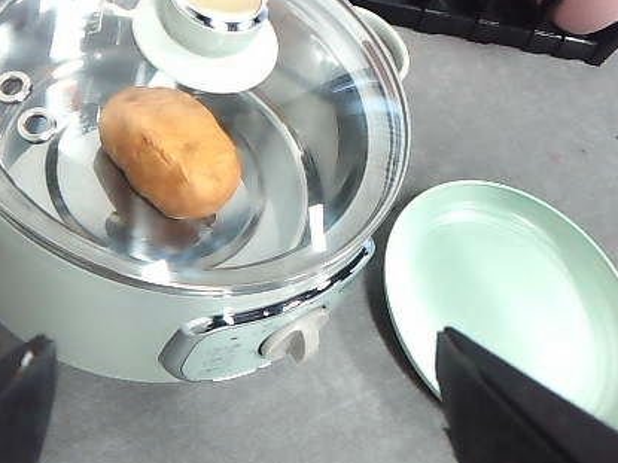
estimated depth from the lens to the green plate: 0.52 m
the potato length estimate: 0.09 m
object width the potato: 0.06 m
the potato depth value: 0.37 m
